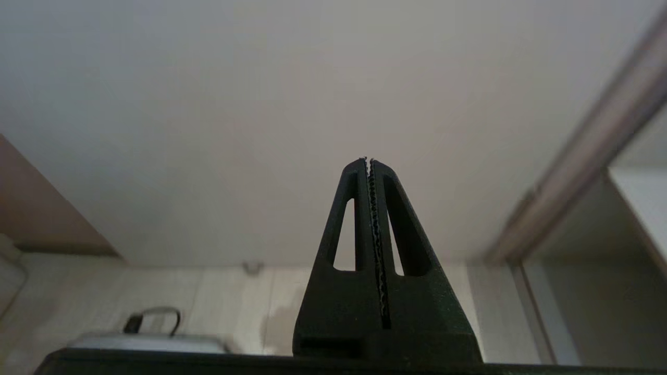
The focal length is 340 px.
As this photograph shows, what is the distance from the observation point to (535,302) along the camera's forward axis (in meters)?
0.79

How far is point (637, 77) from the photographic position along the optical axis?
1.466 feet

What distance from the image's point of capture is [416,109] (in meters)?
0.49

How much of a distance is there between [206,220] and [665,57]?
79.6 cm

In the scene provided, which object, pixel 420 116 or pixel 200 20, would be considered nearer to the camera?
pixel 200 20

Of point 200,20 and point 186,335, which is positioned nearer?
point 200,20

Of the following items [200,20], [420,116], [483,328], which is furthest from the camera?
[483,328]

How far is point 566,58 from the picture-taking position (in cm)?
42.9

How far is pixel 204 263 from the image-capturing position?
0.88 m

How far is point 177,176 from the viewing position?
2.007ft

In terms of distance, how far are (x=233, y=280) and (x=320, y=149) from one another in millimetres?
507

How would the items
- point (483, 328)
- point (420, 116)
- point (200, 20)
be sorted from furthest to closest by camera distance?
1. point (483, 328)
2. point (420, 116)
3. point (200, 20)

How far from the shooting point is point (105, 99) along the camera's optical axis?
0.48 meters

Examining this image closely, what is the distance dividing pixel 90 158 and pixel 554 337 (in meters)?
1.01

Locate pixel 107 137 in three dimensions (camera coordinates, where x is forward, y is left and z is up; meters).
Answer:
(0.535, 0.365, 0.085)

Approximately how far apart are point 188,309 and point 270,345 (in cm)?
23.5

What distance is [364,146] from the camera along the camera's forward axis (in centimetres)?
55.2

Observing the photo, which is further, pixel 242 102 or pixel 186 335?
pixel 186 335

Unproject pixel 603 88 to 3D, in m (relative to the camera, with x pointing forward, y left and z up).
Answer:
(0.466, -0.382, 0.144)

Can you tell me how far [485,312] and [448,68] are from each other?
64.2 cm

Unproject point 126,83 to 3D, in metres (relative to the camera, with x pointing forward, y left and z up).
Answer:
(0.459, 0.287, 0.148)

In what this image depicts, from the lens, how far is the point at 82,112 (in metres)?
0.50

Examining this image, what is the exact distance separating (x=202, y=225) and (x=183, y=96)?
34.3 cm
